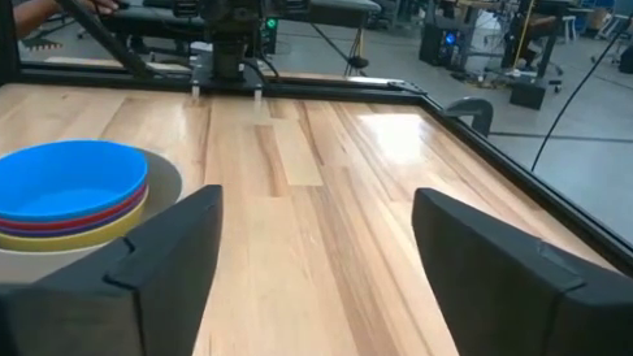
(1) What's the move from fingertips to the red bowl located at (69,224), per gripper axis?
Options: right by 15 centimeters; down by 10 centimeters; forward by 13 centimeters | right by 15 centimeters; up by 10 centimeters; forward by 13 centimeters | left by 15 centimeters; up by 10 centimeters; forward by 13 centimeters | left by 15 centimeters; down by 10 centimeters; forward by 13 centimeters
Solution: left by 15 centimeters; down by 10 centimeters; forward by 13 centimeters
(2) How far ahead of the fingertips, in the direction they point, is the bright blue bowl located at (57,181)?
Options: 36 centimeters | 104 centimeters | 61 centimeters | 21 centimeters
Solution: 21 centimeters
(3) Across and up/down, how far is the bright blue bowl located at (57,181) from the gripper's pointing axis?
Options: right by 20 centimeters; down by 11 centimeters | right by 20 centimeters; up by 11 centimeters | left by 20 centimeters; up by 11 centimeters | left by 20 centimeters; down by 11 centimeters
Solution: left by 20 centimeters; down by 11 centimeters
